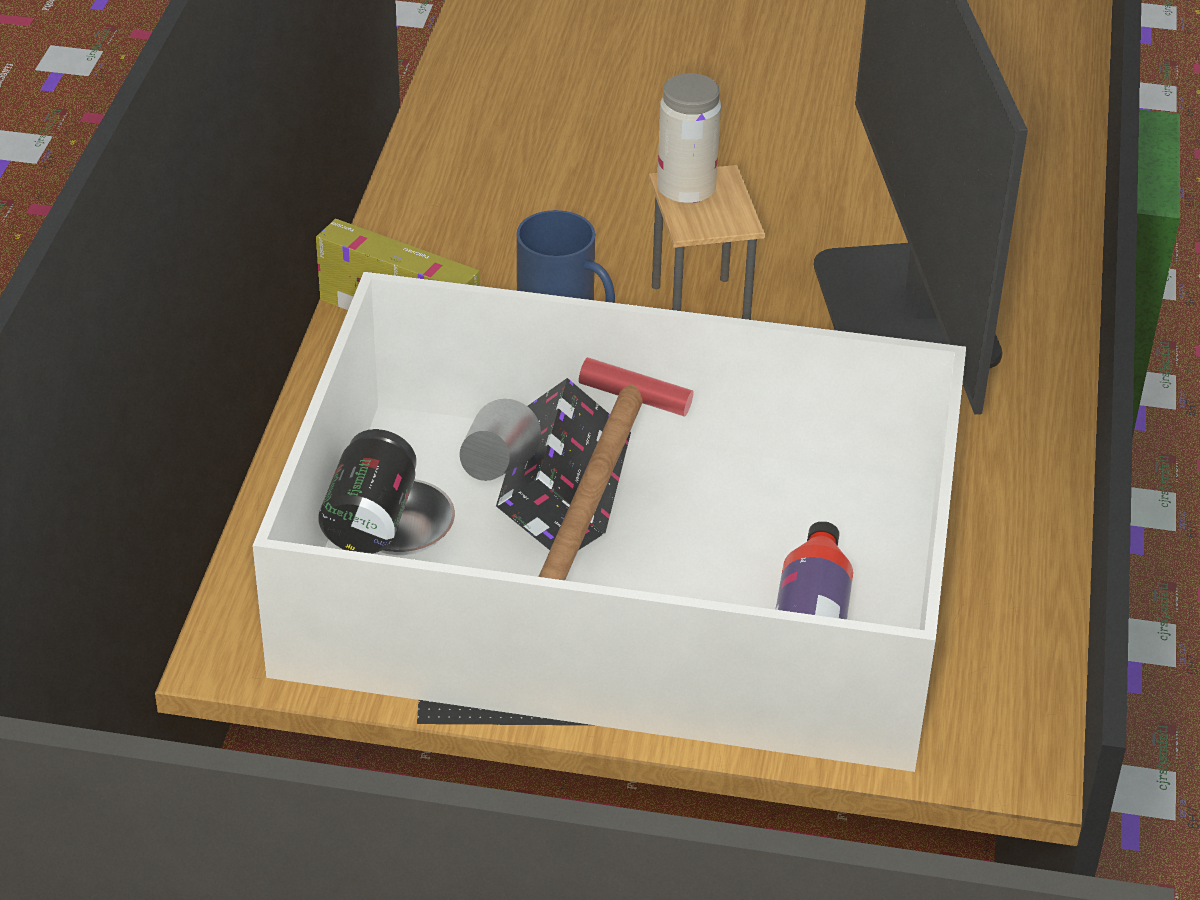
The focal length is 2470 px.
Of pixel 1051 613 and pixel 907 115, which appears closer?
pixel 1051 613

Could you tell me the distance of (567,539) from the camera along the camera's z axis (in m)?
2.328

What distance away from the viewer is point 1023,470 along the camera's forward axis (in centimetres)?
252.0

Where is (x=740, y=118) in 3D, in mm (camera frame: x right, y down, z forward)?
(169, -400, 2982)

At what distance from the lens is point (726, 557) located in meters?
2.413

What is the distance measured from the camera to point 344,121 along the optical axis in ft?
12.088

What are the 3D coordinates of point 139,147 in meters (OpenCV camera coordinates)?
(-0.511, -0.336, 2.745)

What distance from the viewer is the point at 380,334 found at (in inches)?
98.66

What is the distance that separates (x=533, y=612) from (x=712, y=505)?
1.169ft

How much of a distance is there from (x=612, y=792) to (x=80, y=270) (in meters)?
1.175

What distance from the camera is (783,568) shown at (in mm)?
2342

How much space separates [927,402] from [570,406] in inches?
13.86

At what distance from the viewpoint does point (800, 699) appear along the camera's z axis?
218.1 cm

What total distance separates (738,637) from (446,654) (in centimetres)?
27.1

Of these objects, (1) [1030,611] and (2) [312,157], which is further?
(2) [312,157]

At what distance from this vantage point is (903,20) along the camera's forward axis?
260.1 centimetres

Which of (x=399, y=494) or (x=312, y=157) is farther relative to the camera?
(x=312, y=157)
